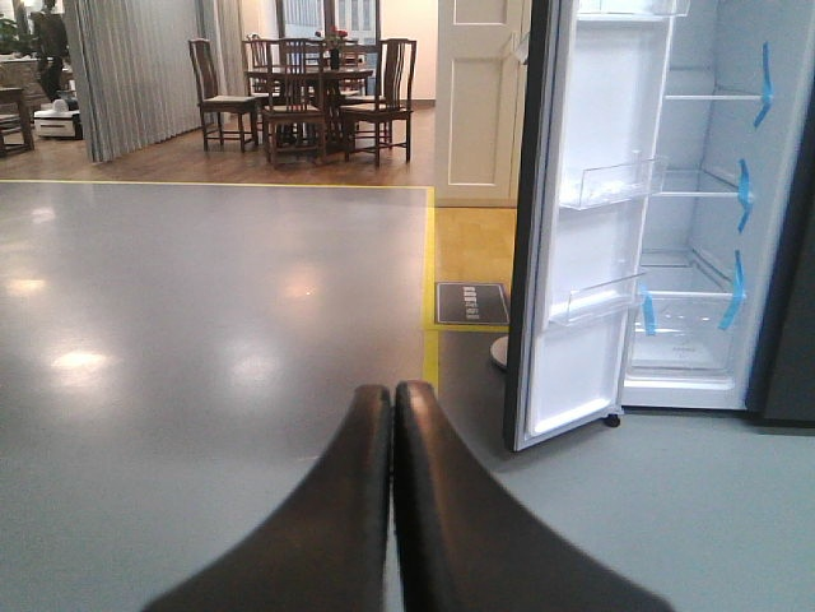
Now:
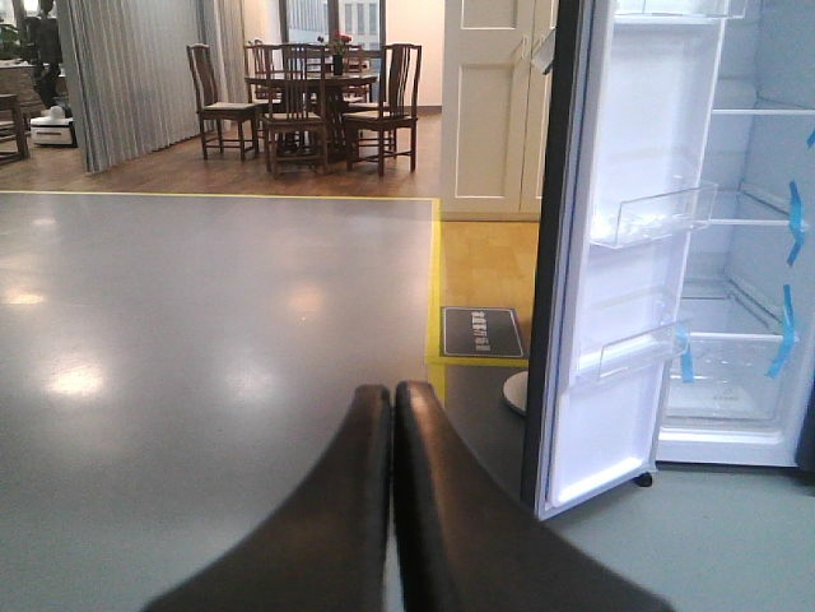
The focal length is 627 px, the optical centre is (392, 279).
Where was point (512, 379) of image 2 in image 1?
[498, 341]
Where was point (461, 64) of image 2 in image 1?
[454, 58]
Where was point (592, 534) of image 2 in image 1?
[566, 463]
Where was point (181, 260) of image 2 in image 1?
[190, 243]
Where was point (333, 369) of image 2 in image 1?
[336, 334]
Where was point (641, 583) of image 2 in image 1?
[605, 498]
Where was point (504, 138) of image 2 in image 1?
[495, 128]
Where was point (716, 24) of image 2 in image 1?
[665, 21]
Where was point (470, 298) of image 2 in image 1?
[462, 275]
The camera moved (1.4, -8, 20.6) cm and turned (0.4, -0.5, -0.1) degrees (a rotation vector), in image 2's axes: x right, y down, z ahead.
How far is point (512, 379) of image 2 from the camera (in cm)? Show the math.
In image 1: (498, 341)
Lens distortion: small
Without the rotation = (498, 341) rotated by (-0.4, 0.5, 0.1) degrees = (504, 346)
Disparity in y = 346 - 379 = -33 px
Pixels from centre = 346 - 279 = 67 px
Depth = (focal length * move down - pixels from centre * move ahead) / disparity = (627 * (-8) - 67 * 20.6) / (-33) = (-5016 - 1380.2) / (-33) = -6396.2 / (-33) = 193.8 cm
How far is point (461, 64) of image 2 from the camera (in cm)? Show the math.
In image 1: (454, 58)
Lens distortion: small
Without the rotation = (454, 58) rotated by (-0.4, 0.5, 0.1) degrees = (460, 63)
Disparity in x = 460 - 461 = -1 px, too small to triangulate
Depth by eye ≈ 361.9 cm
